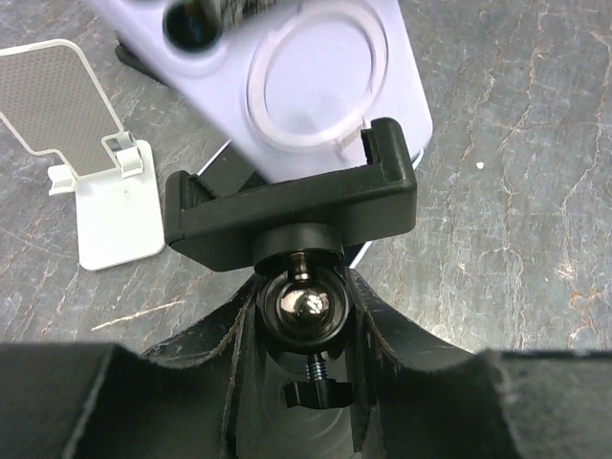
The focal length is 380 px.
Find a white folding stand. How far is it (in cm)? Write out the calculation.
Pixel: (55, 109)
Opposite edges: (28, 45), (143, 257)
Size in the image = √((143 − 28)² + (257 − 45)²) = 241 px
Physical size ≈ 15.2 cm
Distance = focal length × physical size ÷ size in the image = 380 × 15.2 ÷ 241 = 24.0 cm
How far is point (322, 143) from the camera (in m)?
0.141
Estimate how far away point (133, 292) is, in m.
0.285
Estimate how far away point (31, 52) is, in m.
0.215
